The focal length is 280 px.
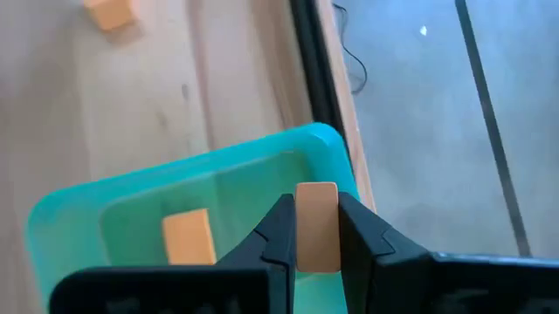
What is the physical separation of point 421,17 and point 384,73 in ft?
1.32

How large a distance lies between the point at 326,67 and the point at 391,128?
1.12m

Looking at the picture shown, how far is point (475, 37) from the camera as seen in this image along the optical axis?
1.50 m

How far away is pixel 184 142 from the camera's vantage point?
0.759 ft

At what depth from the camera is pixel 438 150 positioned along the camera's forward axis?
1.34 metres

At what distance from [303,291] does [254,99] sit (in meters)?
0.17

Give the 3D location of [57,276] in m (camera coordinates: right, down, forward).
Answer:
(-0.158, 0.083, 0.194)

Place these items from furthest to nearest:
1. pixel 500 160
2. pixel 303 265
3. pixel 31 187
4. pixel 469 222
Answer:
1. pixel 500 160
2. pixel 469 222
3. pixel 31 187
4. pixel 303 265

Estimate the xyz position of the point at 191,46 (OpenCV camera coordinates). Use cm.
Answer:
(-8.1, -9.6, 24.2)

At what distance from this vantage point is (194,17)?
0.807 ft

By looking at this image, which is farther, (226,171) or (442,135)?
(442,135)

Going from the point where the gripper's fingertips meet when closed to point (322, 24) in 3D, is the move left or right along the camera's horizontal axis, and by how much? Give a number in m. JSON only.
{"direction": "right", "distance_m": 0.024}

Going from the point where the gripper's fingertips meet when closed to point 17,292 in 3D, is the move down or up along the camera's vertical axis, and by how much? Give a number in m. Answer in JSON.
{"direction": "down", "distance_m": 0.073}

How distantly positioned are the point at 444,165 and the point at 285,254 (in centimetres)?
148.3

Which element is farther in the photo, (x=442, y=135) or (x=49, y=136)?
(x=442, y=135)

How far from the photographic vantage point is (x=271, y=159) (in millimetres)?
245

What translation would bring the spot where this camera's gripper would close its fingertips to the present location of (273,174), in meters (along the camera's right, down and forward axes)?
(-0.020, -0.004, 0.135)

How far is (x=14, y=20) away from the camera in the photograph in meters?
0.21

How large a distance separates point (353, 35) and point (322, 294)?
4.225ft

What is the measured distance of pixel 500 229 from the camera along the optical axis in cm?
139.3

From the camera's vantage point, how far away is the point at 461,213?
1.33 metres

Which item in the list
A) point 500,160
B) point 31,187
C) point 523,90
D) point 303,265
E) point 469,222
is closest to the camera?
point 303,265

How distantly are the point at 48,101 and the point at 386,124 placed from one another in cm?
125.0

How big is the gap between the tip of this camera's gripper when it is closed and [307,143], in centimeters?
12.2

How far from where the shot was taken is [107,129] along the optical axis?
0.22 metres

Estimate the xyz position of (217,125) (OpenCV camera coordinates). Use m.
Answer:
(-0.058, -0.028, 0.240)
